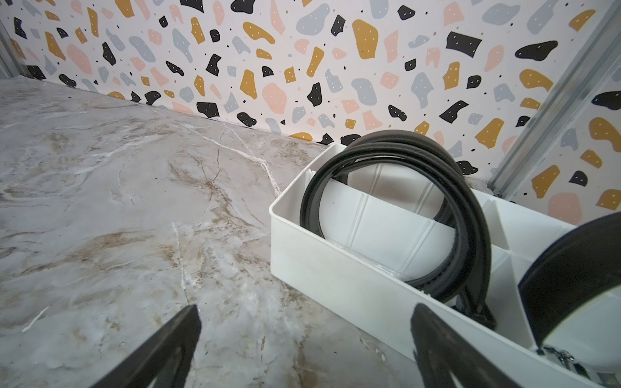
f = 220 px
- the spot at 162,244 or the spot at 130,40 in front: the spot at 162,244
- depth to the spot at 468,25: 351 millimeters
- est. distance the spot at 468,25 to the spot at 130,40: 668 millimeters
